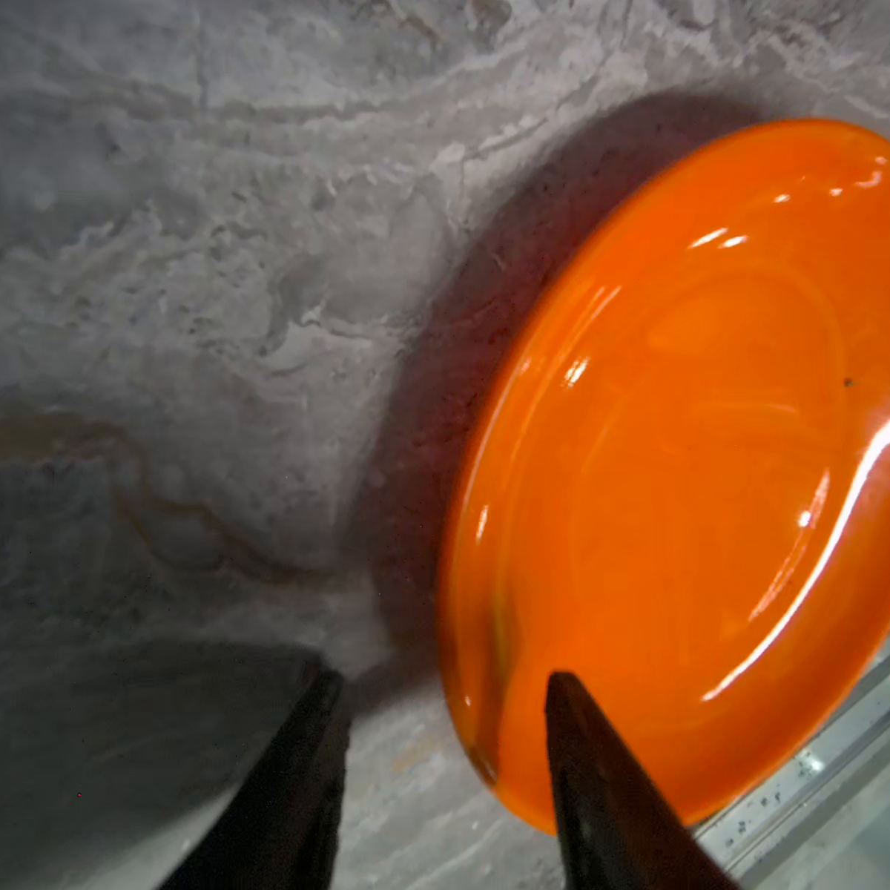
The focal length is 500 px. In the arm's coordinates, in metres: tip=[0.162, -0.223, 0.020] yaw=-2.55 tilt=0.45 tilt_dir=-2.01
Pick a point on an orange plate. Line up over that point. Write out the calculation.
Orange plate: pixel (706, 483)
Spot straight below the gripper: (446, 706)
Error right in the picture: about 0.068 m
Error up in the picture: about 0.030 m
Picture right, in the arm's axes = (cos(yaw), sin(yaw)) = (cos(-2.55), sin(-2.55)) = (-0.830, -0.558)
Picture up, in the arm's axes = (-sin(yaw), cos(yaw)) = (0.558, -0.830)
Move = error right * picture right + error up * picture up = 0.068 * (-0.830, -0.558) + 0.030 * (0.558, -0.830) = (-0.040, -0.063) m
Target = tip + move = (0.162, -0.223) + (-0.040, -0.063) = (0.122, -0.286) m
Distance to move = sqrt((-0.040)^2 + (-0.063)^2) = 0.075 m
Lined up to begin with (within 0.02 m)? 0.075 >= 0.02, so no
